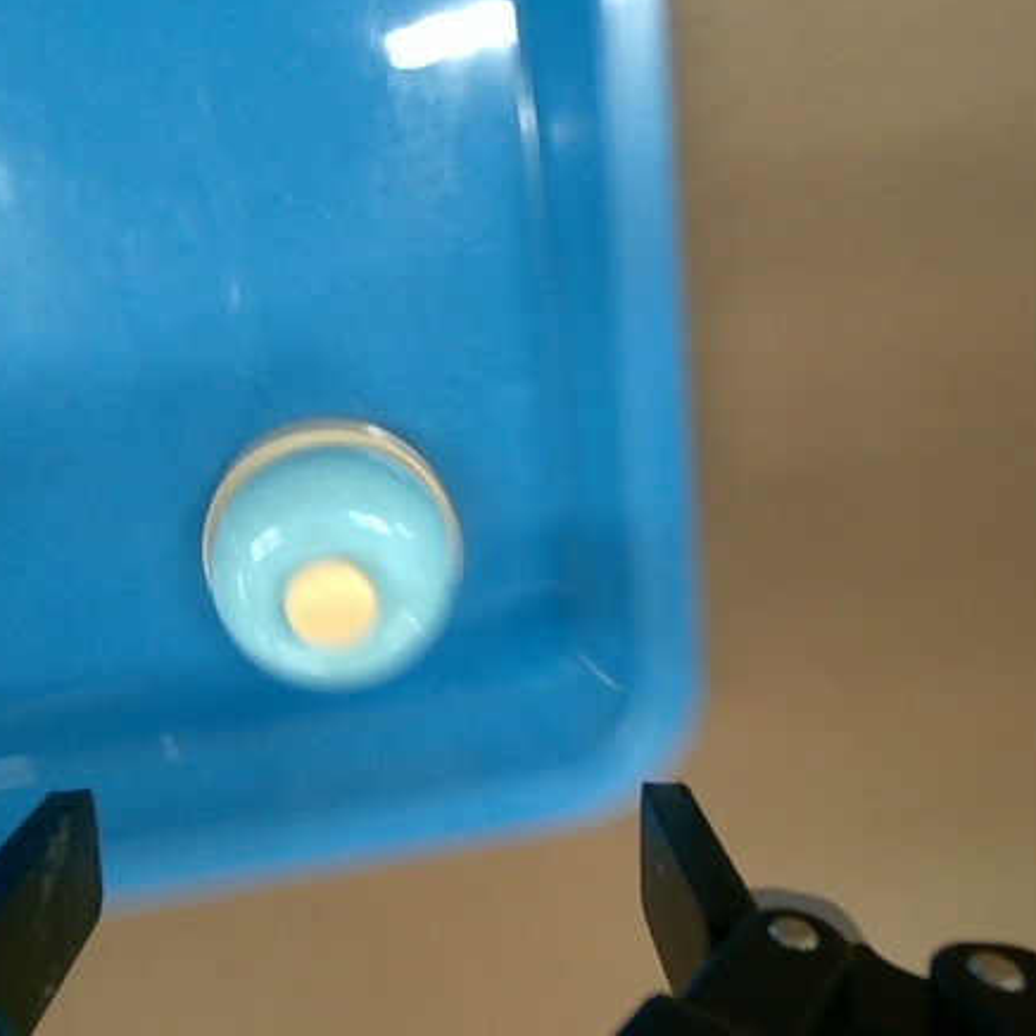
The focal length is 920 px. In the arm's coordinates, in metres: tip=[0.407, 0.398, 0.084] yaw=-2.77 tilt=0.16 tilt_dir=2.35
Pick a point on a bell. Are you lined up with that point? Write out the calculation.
Bell: at (331, 557)
Going straight down, the gripper lands at: (367, 664)
Gap right in the picture ≈ -0.007 m
Gap up in the picture ≈ 0.028 m
Picture right, in the arm's axes = (cos(yaw), sin(yaw)) = (cos(-2.77), sin(-2.77)) = (-0.932, -0.363)
Picture up, in the arm's axes = (-sin(yaw), cos(yaw)) = (0.363, -0.932)
Move = gap right × picture right + gap up × picture up = -0.007 × (-0.932, -0.363) + 0.028 × (0.363, -0.932) = (0.017, -0.024) m
Target = tip + move = (0.407, 0.398) + (0.017, -0.024) = (0.424, 0.374) m
Distance to move = √(0.017² + (-0.024)²) = 0.029 m
Lined up (within 0.02 m)? 0.029 ≥ 0.02, so no
